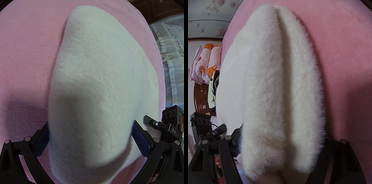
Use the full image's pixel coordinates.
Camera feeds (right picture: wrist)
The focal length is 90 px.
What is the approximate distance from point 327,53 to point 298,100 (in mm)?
54

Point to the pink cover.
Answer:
[344, 56]

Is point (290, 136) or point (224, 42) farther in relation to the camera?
point (224, 42)

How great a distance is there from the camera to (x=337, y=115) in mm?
66

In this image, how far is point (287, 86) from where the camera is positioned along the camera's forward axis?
0.069 metres

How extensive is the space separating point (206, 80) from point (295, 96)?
1615 mm

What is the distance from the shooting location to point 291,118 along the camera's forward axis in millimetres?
64

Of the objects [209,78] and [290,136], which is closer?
[290,136]

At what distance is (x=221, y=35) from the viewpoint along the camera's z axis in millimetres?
1573

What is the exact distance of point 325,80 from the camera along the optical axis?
74mm

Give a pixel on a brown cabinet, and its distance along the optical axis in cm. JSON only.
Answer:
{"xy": [202, 99], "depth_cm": 112.3}

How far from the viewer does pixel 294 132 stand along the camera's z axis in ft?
0.196

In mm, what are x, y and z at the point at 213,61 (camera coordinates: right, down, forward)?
(-993, -484, 971)

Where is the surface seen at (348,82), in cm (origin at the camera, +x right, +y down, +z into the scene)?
(5.8, -0.9, 5.6)

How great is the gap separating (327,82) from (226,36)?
1.192 m

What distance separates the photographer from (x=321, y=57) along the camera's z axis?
0.241ft

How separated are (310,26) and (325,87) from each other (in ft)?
0.236

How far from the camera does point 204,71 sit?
93.4 centimetres

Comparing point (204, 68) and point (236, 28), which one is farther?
point (204, 68)
